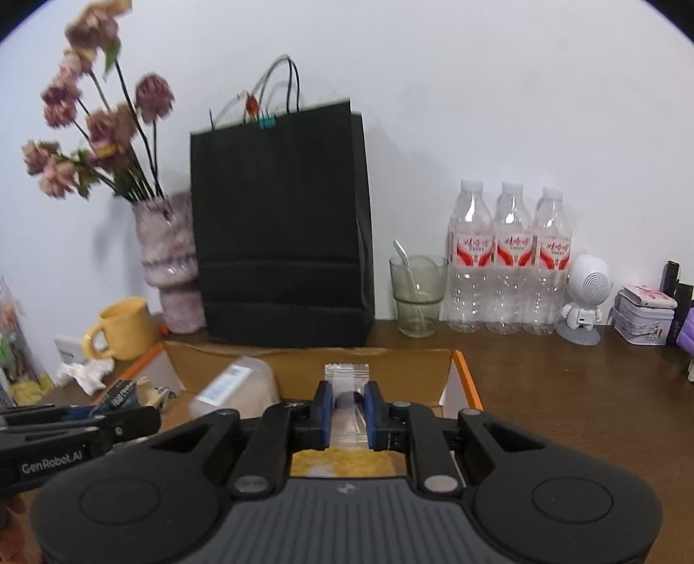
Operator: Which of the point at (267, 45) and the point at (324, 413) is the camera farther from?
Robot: The point at (267, 45)
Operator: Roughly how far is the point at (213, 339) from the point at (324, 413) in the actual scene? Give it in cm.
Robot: Around 44.4 cm
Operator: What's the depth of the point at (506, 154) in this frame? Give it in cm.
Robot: Around 39.2 cm
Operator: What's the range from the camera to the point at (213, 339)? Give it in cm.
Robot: Around 48.7 cm
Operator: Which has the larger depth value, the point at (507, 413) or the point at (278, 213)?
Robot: The point at (278, 213)
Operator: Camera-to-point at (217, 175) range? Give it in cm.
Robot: Around 39.2 cm
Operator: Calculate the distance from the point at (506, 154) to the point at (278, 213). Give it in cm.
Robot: Around 33.9 cm
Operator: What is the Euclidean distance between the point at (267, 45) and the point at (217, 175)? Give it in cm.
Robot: Around 25.5 cm
